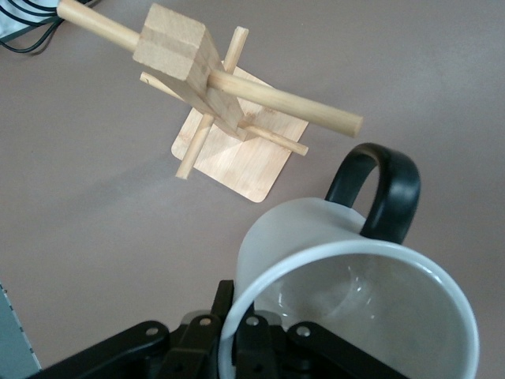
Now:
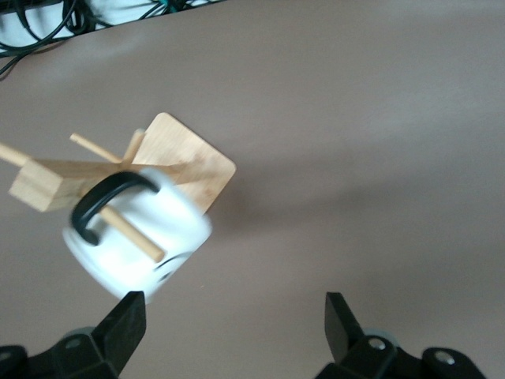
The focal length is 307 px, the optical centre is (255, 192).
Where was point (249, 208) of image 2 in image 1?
[331, 156]
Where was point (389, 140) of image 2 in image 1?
[489, 55]
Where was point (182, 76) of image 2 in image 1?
[237, 16]
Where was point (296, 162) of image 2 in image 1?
[379, 96]
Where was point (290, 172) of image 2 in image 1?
[374, 109]
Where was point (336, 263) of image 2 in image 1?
[439, 208]
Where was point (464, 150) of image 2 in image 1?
out of view
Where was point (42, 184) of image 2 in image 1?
[177, 39]
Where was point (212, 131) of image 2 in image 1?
[279, 74]
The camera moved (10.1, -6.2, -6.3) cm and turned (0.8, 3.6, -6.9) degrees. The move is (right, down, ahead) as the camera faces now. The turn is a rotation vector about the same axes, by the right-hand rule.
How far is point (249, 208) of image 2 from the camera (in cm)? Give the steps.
Same point in image 1: (331, 156)
Lens distortion: small
Without the rotation = (331, 156) rotated by (-0.8, -3.6, 6.9) degrees = (314, 169)
Disparity in x = 314 - 249 = 65 px
Pixels from centre = 314 - 255 = 59 px
Depth = (focal length × move right - pixels from centre × move ahead) / disparity = (307 × 10.1 - 59 × (-6.3)) / 65 = (3100.7 - (-371.7)) / 65 = 3472.4 / 65 = 53.4 cm
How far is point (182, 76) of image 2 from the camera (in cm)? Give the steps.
Same point in image 1: (237, 16)
Lens distortion: small
Without the rotation = (237, 16) rotated by (-0.8, -3.6, 6.9) degrees = (239, 19)
Disparity in x = 239 - 182 = 57 px
Pixels from centre = 239 - 255 = -16 px
Depth = (focal length × move right - pixels from centre × move ahead) / disparity = (307 × 10.1 - (-16) × (-6.3)) / 57 = (3100.7 - 100.8) / 57 = 2999.9 / 57 = 52.6 cm
